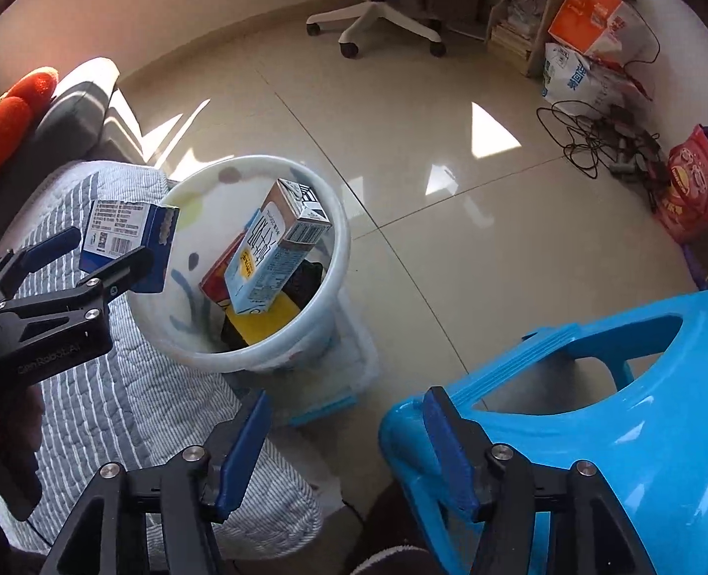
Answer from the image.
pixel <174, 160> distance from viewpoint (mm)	700
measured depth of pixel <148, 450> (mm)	189
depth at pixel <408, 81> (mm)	773
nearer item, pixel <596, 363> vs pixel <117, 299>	pixel <117, 299>
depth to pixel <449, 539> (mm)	252
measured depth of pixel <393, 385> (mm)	469
